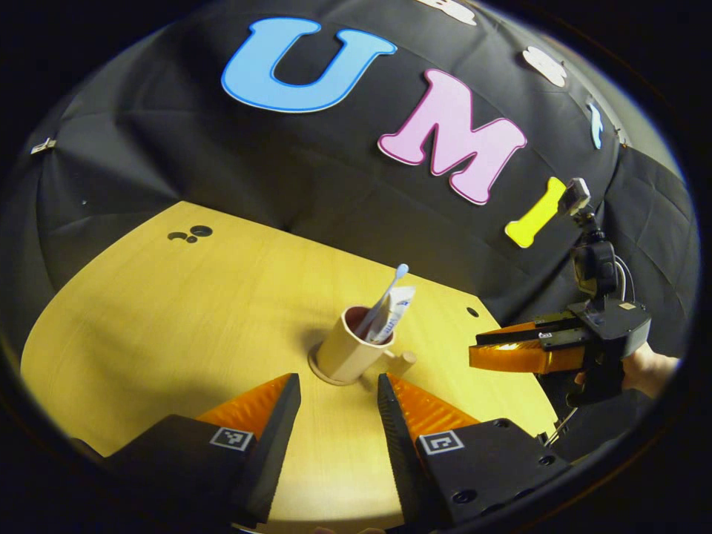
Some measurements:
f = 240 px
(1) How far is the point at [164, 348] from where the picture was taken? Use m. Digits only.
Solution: 0.201
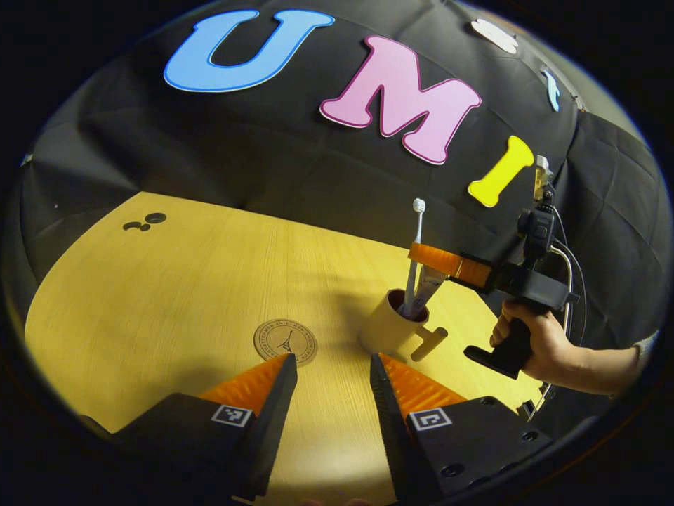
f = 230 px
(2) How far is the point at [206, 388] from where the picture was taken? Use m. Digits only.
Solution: 0.170
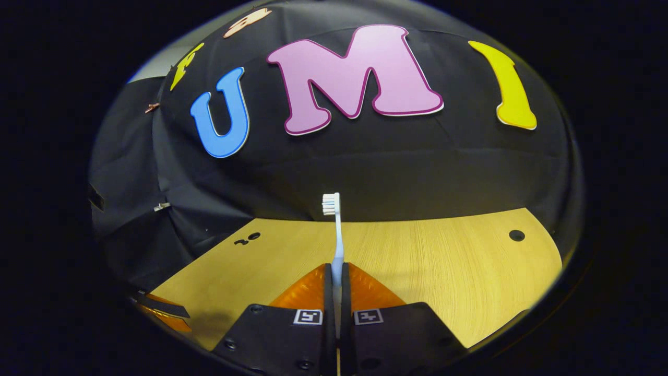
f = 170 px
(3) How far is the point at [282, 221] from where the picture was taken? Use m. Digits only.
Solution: 0.646
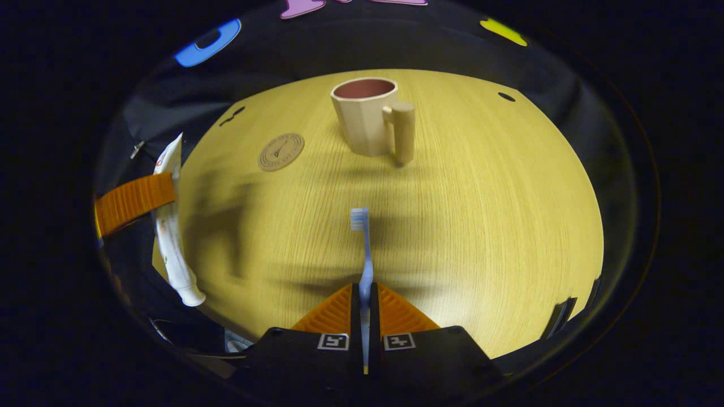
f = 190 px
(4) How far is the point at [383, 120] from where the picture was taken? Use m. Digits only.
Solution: 0.171
